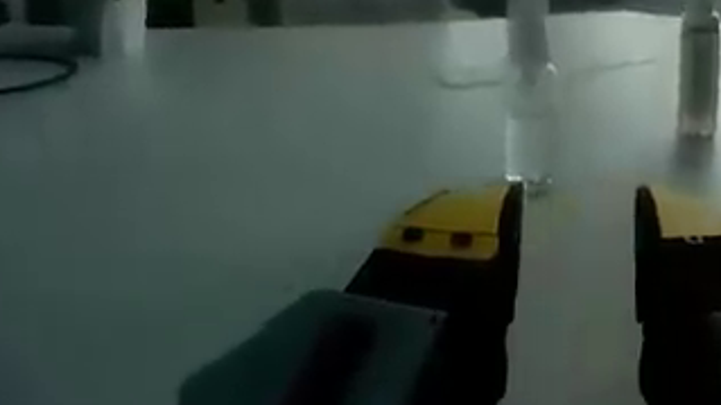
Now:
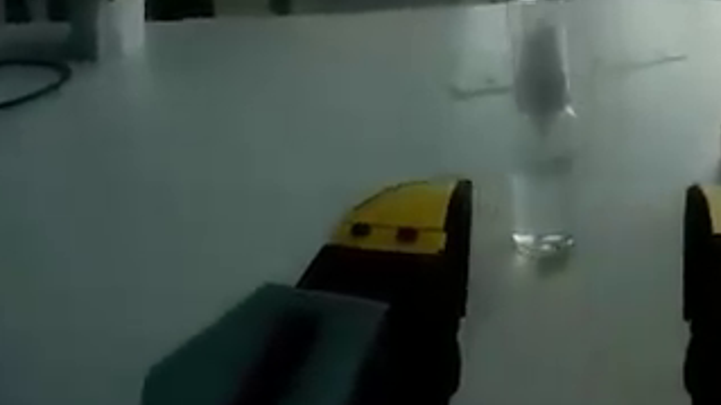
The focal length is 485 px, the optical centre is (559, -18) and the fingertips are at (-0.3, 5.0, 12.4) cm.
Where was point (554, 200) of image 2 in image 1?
[540, 143]
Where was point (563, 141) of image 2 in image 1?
[547, 96]
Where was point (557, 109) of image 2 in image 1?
[542, 64]
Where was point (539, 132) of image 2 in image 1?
[527, 83]
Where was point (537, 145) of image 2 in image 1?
[525, 94]
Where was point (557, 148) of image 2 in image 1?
[541, 100]
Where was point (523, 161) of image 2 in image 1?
[512, 108]
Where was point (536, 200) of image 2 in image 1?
[524, 144]
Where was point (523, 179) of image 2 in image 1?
[512, 125]
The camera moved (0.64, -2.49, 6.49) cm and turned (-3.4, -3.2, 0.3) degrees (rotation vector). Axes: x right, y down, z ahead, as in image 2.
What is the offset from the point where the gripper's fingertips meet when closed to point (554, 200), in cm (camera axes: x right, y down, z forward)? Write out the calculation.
Match in image 1: (540, 143)
Lens distortion: too large to triangulate
Depth ~ 20.9 cm
Right of the camera ~ -0.2 cm
Down from the camera ~ 10.1 cm
From the fingertips = (right, down, depth) - fingertips = (-0.2, 10.1, 20.9) - (-0.3, 5.0, 12.4) = (0.1, 5.1, 8.5) cm
If I closed now, would that point be between the fingertips? no
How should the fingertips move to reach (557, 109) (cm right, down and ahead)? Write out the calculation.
Match in image 1: (542, 64)
Lens distortion: small
Without the rotation = (542, 64) rotated by (3.4, 3.2, -0.3) degrees = (569, 35)
Parallax in y = 35 - 109 = -74 px
Pixels from centre = 35 - (-18) = 53 px
Depth = (focal length * move down - pixels from centre * move ahead) / parallax = (485 * (-2.49) - 53 * 6.49) / (-74) = (-1207.65 - 343.97) / (-74) = -1551.62 / (-74) = 21.0 cm
Right of the camera = (x - centre x) * depth / focal length = (557 - 559) * 21.0 / 485 = -0.1 cm
Down from the camera = (y - centre y) * depth / focal length = (109 - (-18)) * 21.0 / 485 = 5.5 cm
From the fingertips = (right, down, depth) - fingertips = (-0.1, 5.5, 21.0) - (-0.3, 5.0, 12.4) = (0.2, 0.5, 8.6) cm
If I closed now, would that point be between the fingertips? no
